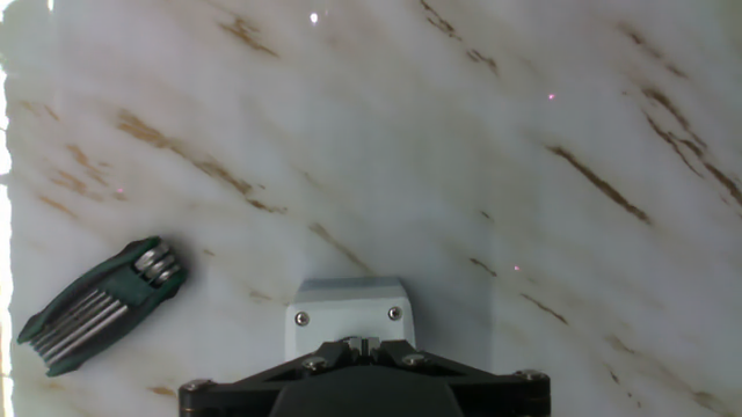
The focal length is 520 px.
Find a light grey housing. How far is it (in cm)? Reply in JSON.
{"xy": [347, 312], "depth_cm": 28.6}
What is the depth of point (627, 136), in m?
0.359
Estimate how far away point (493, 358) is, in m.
0.360
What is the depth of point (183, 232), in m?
0.350
